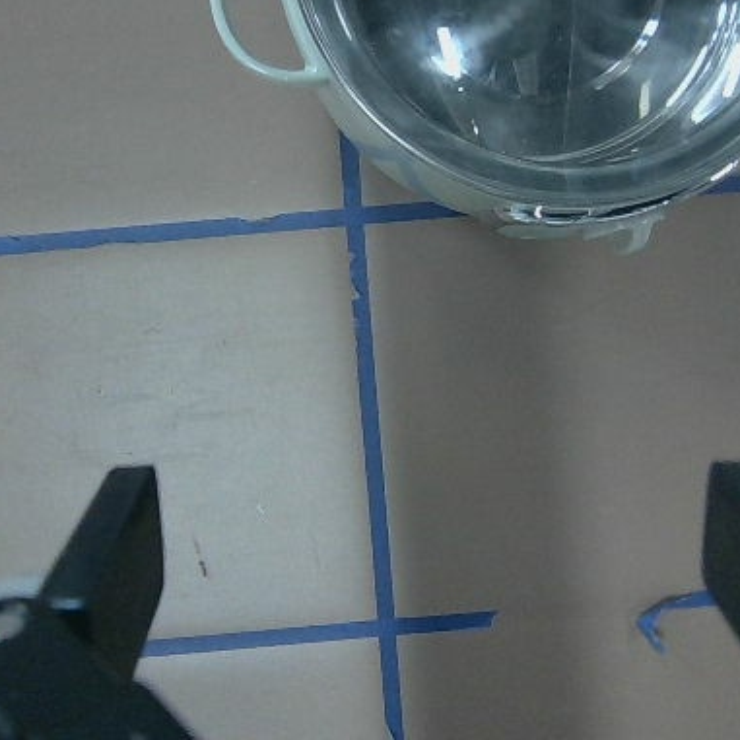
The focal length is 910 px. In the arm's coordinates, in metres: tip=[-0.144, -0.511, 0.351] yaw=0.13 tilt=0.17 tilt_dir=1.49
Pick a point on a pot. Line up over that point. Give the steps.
Pot: pixel (583, 2)
Going straight down, the gripper lands at: (380, 316)
Gap right in the picture ≈ 0.102 m
Gap up in the picture ≈ 0.159 m
Picture right, in the arm's axes = (cos(yaw), sin(yaw)) = (cos(0.13), sin(0.13)) = (0.992, 0.130)
Picture up, in the arm's axes = (-sin(yaw), cos(yaw)) = (-0.130, 0.992)
Move = gap right * picture right + gap up * picture up = 0.102 * (0.992, 0.130) + 0.159 * (-0.130, 0.992) = (0.081, 0.171) m
Target = tip + move = (-0.144, -0.511) + (0.081, 0.171) = (-0.063, -0.340) m
Distance to move = sqrt(0.081^2 + 0.171^2) = 0.189 m
Lined up before the move (within 0.02 m)? 0.189 >= 0.02, so no
